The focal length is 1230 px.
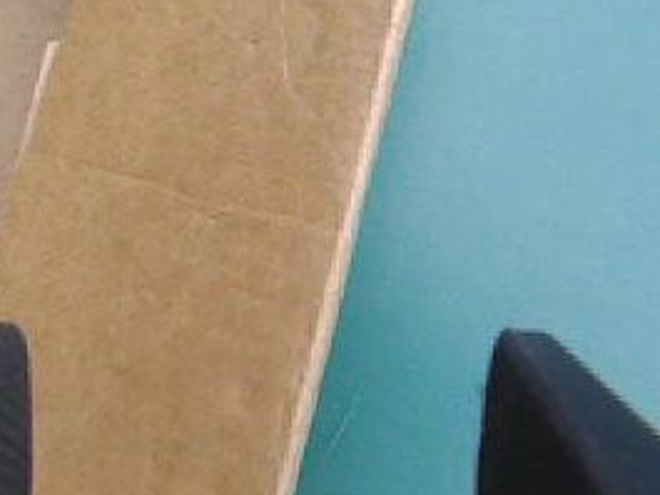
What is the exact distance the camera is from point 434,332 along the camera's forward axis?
34.1 cm

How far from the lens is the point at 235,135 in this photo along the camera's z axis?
0.834 ft

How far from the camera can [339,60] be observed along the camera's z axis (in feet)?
0.79

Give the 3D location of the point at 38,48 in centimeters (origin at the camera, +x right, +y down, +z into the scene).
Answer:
(-8.2, -5.6, 33.8)

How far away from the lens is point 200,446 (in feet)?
0.78

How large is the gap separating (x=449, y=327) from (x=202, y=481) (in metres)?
0.12

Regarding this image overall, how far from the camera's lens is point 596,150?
342 mm

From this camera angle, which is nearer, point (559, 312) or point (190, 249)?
point (190, 249)

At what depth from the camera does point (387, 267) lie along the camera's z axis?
0.34 meters

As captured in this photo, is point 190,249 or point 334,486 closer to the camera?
point 190,249

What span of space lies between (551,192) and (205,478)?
147mm

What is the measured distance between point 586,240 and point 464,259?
3.3 centimetres

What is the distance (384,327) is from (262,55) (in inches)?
4.34

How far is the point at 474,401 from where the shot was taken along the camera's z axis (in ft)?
1.12

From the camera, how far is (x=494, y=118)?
34.2cm

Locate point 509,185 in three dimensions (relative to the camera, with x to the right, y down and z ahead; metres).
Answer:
(0.049, -0.017, 0.342)

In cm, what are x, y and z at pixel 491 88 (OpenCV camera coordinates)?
(4.5, -4.4, 34.3)

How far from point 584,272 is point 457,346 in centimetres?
4.0

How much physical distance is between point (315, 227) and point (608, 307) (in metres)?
0.13

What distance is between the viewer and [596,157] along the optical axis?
34.2 centimetres
